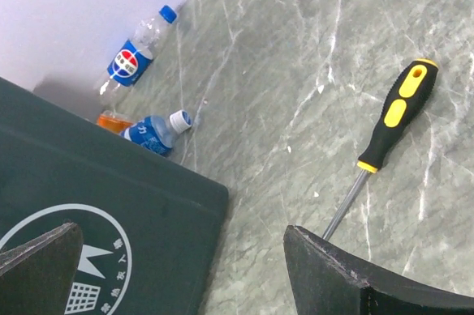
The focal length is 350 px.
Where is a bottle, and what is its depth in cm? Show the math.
Pixel: (140, 48)
Opposite edges: (122, 46), (148, 65)
Apparent size = √((148 - 122)² + (65 - 46)²) = 32 px
Actual size ≈ 5.9 cm
Depth = focal length × actual size / apparent size = 350 × 5.9 / 32 = 64.5 cm
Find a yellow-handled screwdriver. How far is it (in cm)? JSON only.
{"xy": [413, 86], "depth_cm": 29.2}
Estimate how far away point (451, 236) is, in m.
0.27
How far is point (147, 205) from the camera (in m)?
0.35
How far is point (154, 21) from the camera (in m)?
0.66
